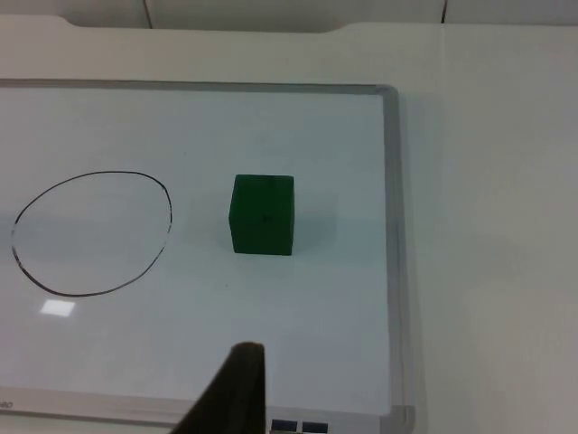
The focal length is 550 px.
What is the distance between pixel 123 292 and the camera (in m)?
0.449

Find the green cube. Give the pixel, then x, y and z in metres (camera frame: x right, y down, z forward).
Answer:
[263, 214], at (-0.019, -0.014, 0.425)

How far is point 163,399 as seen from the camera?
0.390 meters

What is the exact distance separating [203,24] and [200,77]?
0.489ft

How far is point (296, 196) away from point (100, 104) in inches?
10.36

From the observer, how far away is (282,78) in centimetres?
63.3

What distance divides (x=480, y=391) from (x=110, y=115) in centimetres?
45.7

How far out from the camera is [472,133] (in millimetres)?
555

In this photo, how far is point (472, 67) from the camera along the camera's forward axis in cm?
62.6

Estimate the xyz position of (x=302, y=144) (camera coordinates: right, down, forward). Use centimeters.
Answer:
(1.4, -8.9, 55.2)

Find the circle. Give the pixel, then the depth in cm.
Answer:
(93, 231), 49.2 cm

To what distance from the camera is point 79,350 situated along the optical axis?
418 millimetres

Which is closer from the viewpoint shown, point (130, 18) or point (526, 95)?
point (526, 95)

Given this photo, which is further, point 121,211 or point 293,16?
point 293,16

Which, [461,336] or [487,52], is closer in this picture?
[461,336]

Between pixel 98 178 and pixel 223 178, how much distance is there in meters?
0.122

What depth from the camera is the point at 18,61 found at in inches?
26.94

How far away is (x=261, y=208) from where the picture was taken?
0.428m

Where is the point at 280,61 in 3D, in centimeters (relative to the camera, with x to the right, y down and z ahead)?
(-0.9, -20.4, 65.6)
